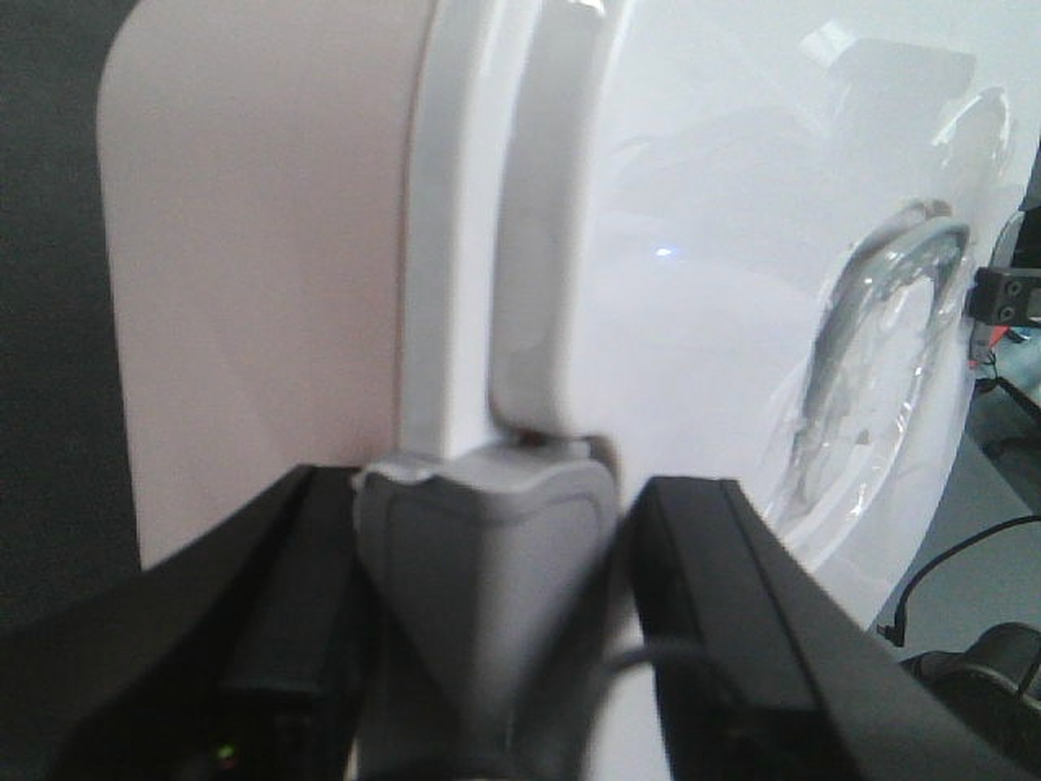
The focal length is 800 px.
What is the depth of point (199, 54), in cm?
10.4
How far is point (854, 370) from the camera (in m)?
0.21
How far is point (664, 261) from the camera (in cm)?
11.2
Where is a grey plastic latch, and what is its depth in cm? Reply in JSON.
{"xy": [482, 544], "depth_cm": 8.9}
